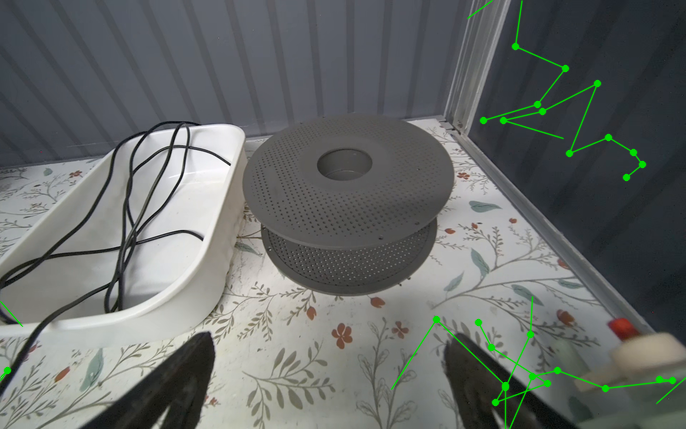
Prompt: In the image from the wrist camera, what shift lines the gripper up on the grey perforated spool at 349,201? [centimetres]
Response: right by 1.8 centimeters, up by 0.0 centimeters

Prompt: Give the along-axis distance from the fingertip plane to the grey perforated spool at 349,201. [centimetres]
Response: 12.6 centimeters

